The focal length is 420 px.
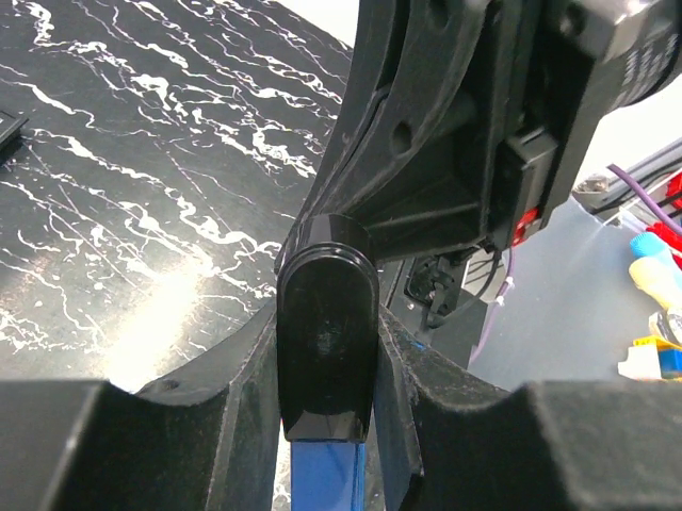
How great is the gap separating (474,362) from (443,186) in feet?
1.354

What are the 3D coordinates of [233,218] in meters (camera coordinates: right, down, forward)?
(-0.111, -0.045, 0.466)

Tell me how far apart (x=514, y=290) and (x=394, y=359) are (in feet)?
1.777

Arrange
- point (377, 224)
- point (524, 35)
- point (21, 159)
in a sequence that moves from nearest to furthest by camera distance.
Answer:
point (524, 35), point (377, 224), point (21, 159)

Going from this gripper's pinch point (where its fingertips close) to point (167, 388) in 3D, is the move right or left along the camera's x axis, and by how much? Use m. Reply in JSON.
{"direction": "left", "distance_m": 0.027}

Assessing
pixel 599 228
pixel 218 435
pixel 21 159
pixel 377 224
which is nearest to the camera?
pixel 218 435

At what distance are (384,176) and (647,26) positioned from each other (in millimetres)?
68

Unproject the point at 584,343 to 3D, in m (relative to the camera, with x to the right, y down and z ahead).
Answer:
(0.356, 0.120, 0.585)

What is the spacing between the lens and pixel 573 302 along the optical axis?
60.8cm

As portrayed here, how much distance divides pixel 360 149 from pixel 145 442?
10.5cm

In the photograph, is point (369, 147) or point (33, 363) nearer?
point (369, 147)

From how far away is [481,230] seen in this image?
155 mm

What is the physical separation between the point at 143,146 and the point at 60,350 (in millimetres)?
231

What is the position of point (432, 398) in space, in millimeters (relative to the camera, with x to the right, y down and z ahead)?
(15, 21, 62)

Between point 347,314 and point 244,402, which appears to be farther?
point 347,314

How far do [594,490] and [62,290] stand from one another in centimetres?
43.8

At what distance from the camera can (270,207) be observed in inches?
19.28

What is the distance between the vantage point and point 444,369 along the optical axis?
0.276ft

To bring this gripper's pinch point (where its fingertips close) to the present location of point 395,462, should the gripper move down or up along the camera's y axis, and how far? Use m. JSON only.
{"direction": "down", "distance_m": 0.023}

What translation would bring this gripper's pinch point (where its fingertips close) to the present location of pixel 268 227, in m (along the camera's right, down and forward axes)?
(-0.073, -0.054, 0.329)

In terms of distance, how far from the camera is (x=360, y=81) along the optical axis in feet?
0.420

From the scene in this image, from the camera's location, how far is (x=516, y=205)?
5.21 inches

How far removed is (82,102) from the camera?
0.456 m

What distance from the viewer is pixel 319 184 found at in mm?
147

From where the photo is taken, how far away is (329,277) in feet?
0.346

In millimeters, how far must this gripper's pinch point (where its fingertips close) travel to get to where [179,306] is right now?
300
